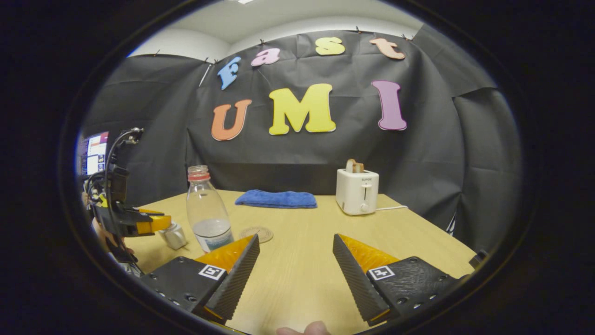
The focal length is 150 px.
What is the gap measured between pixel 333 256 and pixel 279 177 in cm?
57.1

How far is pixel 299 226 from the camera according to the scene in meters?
0.422

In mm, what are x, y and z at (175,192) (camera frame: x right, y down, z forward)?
(-1076, 211, 963)

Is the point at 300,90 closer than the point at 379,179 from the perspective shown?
No

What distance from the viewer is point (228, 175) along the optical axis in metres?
0.885

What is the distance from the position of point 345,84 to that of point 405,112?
346 millimetres

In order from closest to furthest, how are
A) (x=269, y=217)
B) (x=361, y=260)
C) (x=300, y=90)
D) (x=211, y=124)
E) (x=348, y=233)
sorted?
(x=361, y=260) → (x=348, y=233) → (x=269, y=217) → (x=300, y=90) → (x=211, y=124)

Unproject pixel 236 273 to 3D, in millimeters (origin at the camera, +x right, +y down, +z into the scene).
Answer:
(-40, 75, 68)

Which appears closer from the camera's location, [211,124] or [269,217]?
[269,217]

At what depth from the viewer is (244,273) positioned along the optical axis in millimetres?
80

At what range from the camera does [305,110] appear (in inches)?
28.23

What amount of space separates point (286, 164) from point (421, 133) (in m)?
0.705

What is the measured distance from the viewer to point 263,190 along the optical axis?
2.693 feet

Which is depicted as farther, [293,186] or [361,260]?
[293,186]

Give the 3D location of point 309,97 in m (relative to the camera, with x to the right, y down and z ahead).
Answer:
(0.057, -0.443, 0.704)

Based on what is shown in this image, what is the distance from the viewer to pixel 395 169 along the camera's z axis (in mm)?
580

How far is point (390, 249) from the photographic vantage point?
245 mm

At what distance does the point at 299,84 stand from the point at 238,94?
47.6cm

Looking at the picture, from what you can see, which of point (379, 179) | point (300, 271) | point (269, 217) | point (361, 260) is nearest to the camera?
point (361, 260)

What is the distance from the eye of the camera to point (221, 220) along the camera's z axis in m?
0.173

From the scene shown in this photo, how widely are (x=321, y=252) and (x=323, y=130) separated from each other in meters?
0.592

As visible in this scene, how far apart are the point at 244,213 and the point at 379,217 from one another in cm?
48.6

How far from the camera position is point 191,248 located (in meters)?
0.240
